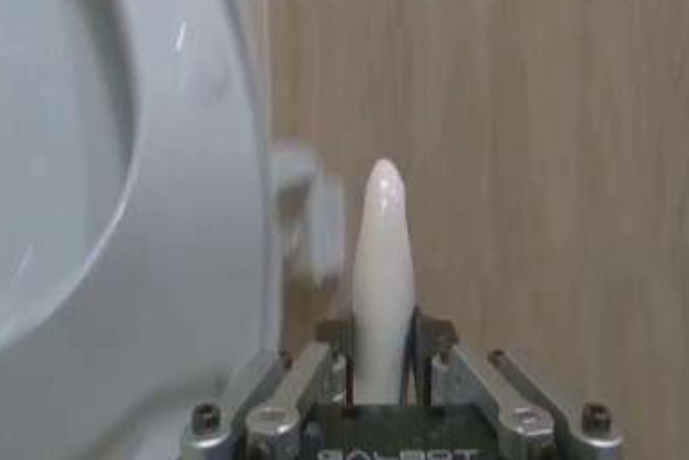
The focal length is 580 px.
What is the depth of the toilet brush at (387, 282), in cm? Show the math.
Real size ≈ 2.1 cm
Edge pixels: (352, 282), (413, 282)
Size in the image = 413 - 352 = 61 px
Depth = focal length * real size / size in the image = 580 * 2.1 / 61 = 20.0 cm
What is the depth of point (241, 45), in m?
0.425
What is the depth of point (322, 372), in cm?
15.9
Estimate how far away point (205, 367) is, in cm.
36.0
